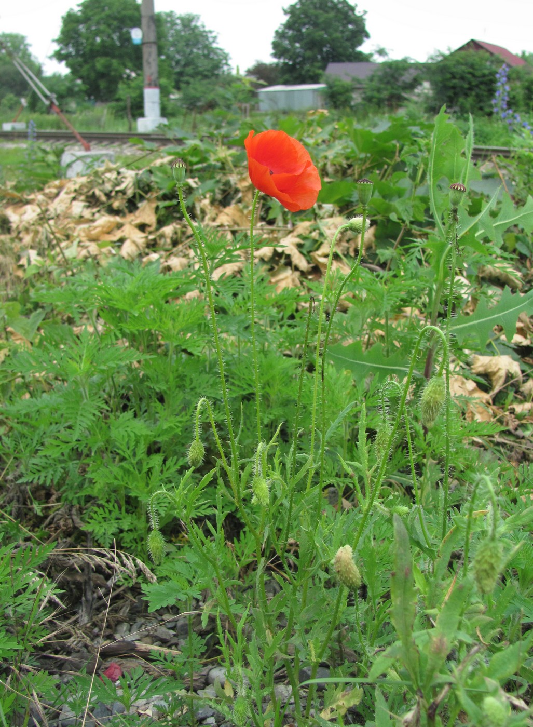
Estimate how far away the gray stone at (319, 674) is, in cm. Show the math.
Edge pixels: (298, 675), (330, 675)
True size ≈ 2.2 cm
Size in pixels = 330 - 298 = 32 px
Focal length ≈ 800 px
Depth = focal length · true size / size in pixels = 800 · 2.2 / 32 = 55.0 cm
